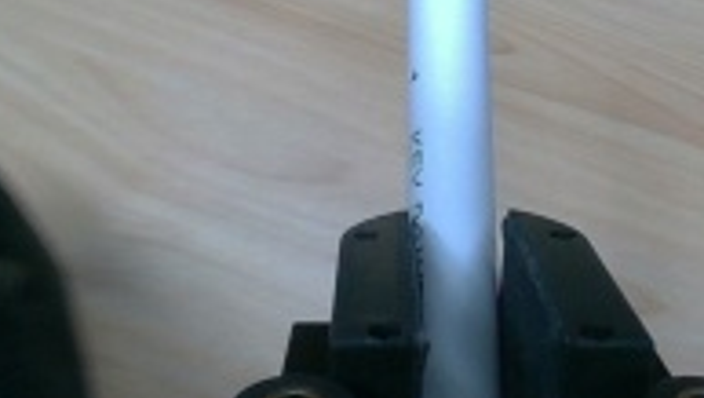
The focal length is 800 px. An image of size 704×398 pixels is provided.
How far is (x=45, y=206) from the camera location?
232mm

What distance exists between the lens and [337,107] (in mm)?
240

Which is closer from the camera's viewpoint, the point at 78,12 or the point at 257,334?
the point at 257,334

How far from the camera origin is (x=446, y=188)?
0.333 ft

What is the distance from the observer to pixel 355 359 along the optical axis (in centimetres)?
7.5

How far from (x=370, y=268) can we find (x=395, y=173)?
13.7 centimetres

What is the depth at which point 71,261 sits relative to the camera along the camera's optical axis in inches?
8.72

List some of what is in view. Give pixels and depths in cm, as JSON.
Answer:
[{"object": "pen", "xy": [446, 140], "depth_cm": 10.5}]

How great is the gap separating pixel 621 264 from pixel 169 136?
135mm

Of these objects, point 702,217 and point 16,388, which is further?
point 702,217

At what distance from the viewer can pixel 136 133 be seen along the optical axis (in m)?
0.243

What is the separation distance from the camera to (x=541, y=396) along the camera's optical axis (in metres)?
0.078

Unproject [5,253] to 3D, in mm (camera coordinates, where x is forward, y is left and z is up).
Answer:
(158, 68, -11)

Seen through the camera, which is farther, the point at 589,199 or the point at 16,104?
the point at 16,104

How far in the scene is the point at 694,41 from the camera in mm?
240

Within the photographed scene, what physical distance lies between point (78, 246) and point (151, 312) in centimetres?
3.2

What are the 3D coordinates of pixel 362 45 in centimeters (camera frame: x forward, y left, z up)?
(25.2, -0.4, 4.8)

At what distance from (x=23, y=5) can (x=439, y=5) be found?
0.207 meters
